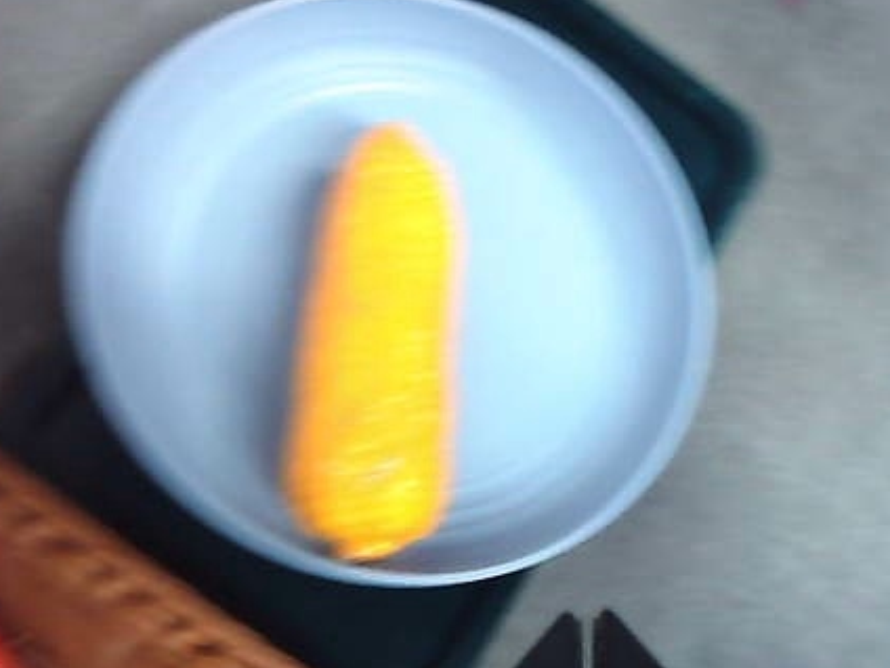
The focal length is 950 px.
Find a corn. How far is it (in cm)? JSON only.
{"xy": [376, 339], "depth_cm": 28.2}
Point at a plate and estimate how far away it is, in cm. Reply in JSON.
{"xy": [595, 238], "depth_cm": 36.2}
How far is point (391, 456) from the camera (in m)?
0.272
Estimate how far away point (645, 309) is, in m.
0.353
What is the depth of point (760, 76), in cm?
40.4
